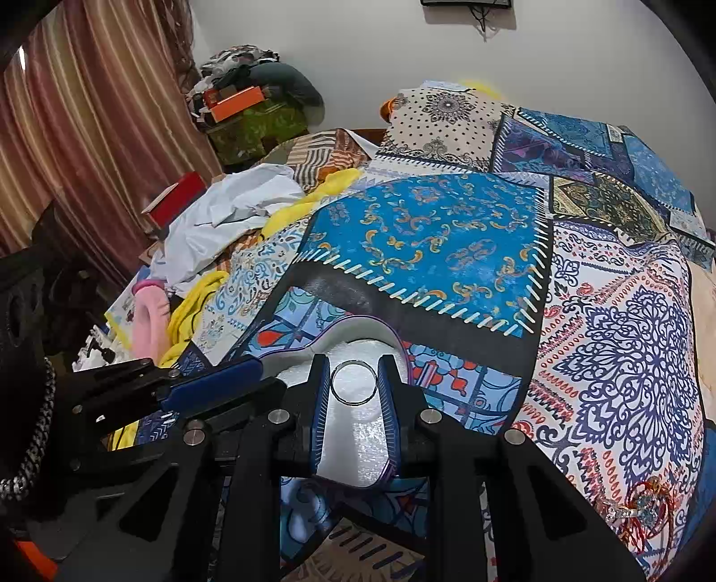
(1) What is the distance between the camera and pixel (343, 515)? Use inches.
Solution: around 4.6 in
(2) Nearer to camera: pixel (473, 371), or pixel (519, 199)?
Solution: pixel (473, 371)
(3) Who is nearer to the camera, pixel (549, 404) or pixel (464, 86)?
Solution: pixel (549, 404)
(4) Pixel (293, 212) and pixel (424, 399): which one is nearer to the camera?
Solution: pixel (424, 399)
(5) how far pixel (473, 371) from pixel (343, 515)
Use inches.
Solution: around 4.6 in
